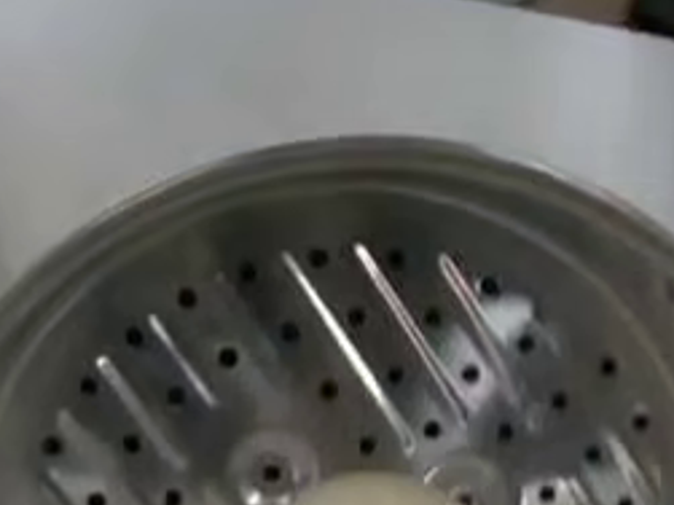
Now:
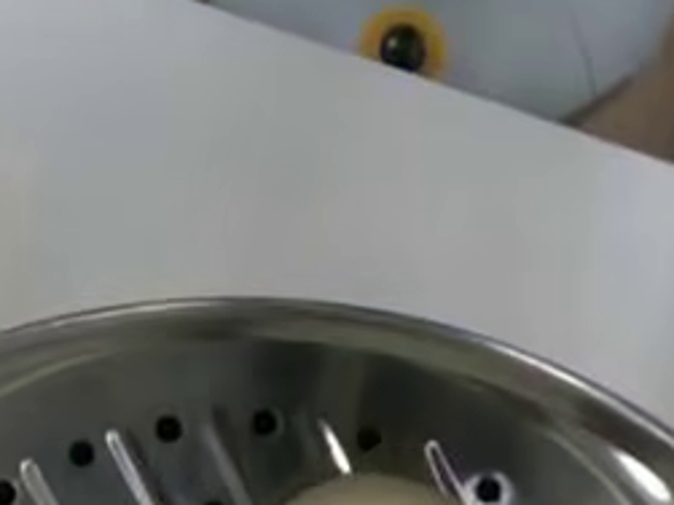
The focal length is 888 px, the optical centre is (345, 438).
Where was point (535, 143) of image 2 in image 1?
[484, 24]
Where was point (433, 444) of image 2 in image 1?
[444, 256]
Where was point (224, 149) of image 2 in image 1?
[225, 65]
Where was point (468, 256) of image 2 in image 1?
[440, 129]
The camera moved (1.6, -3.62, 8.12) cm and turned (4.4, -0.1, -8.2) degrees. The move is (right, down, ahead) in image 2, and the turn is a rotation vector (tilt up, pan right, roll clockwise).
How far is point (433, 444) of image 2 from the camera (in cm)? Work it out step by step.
In image 1: (444, 256)
Lens distortion: small
With the camera's turn undone = (444, 256) rotated by (-4.4, 0.1, 8.2) degrees = (464, 342)
Disparity in y = 342 - 444 = -102 px
Pixels from centre = 342 - 438 = -96 px
Depth = (focal length × move down - pixels from centre × move ahead) / disparity = (888 × (-3.62) - (-96) × 8.12) / (-102) = (-3214.56 - (-779.52)) / (-102) = -2435.04 / (-102) = 23.9 cm
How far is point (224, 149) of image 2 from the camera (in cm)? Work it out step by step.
In image 1: (225, 65)
Lens distortion: small
With the camera's turn undone = (225, 65) rotated by (-4.4, 0.1, 8.2) degrees = (278, 130)
Disparity in x = 278 - 224 = 54 px
Pixels from centre = 278 - 345 = -67 px
Depth = (focal length × move right - pixels from centre × move ahead) / disparity = (888 × 1.6 - (-67) × 8.12) / 54 = (1420.8 - (-544.04)) / 54 = 1964.84 / 54 = 36.4 cm
